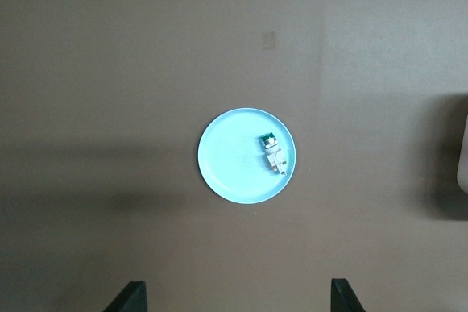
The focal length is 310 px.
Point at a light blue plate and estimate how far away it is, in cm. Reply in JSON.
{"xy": [237, 171], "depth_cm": 60.9}
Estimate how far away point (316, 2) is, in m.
0.541
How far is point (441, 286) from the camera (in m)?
0.680
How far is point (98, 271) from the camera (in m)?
0.663
